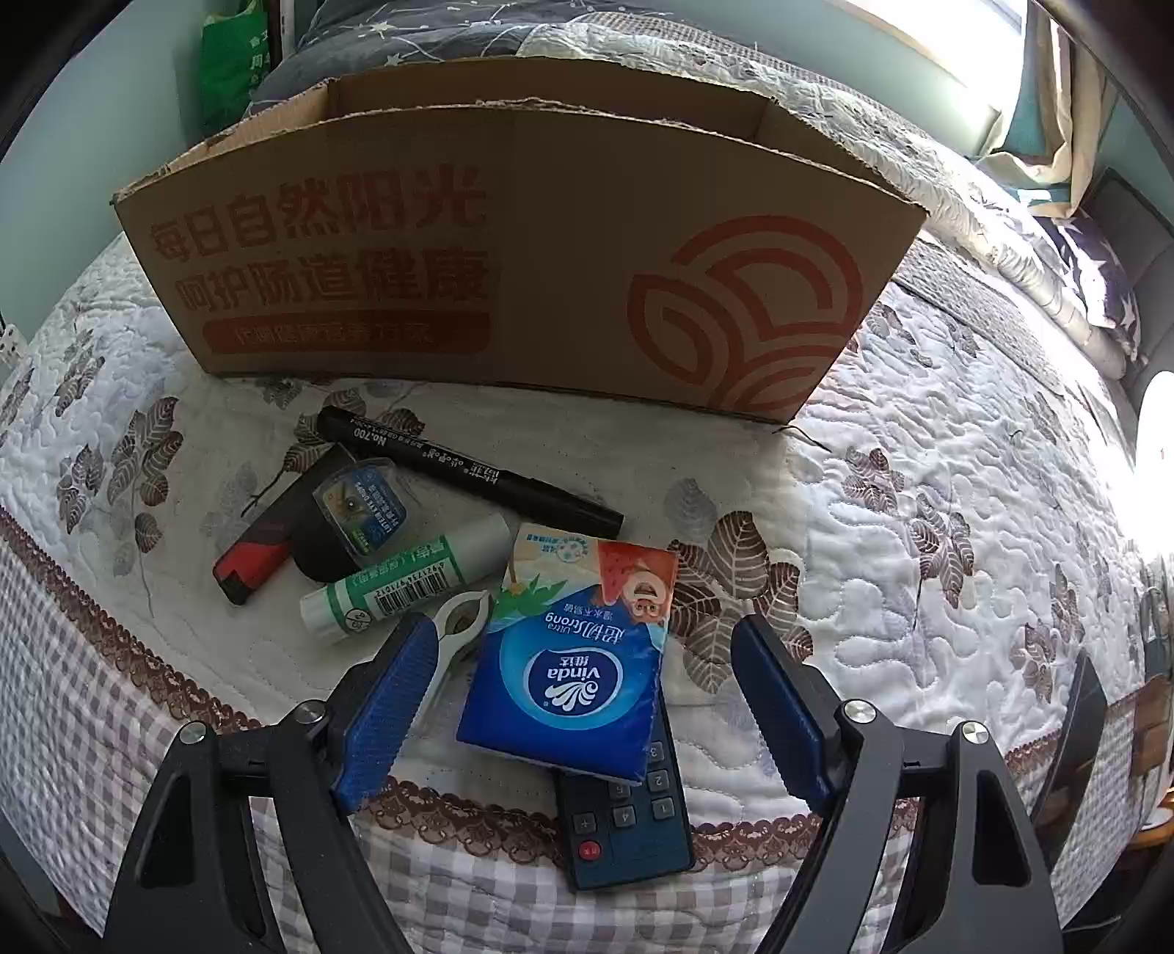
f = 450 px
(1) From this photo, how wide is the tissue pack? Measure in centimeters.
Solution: 4.9 centimeters
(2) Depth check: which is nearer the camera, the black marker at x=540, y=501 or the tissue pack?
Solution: The tissue pack
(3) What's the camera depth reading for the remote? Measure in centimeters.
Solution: 11.1 centimeters
